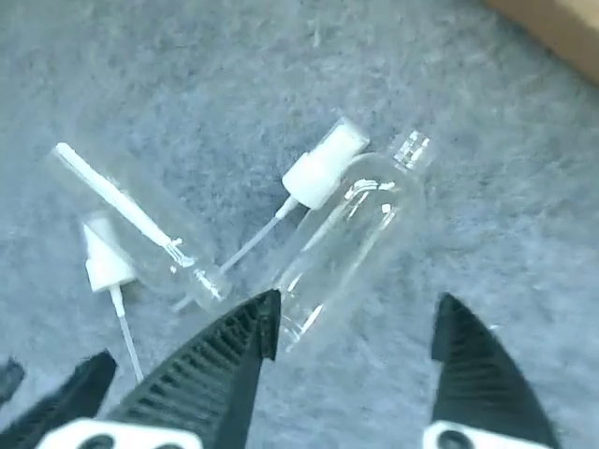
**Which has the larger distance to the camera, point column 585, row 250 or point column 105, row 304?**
Point column 105, row 304.

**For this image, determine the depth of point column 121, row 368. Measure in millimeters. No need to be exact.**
252 mm.

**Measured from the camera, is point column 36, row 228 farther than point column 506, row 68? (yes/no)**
yes

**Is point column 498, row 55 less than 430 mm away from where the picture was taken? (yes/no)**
yes

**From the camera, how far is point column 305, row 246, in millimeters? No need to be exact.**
Depth: 215 mm.

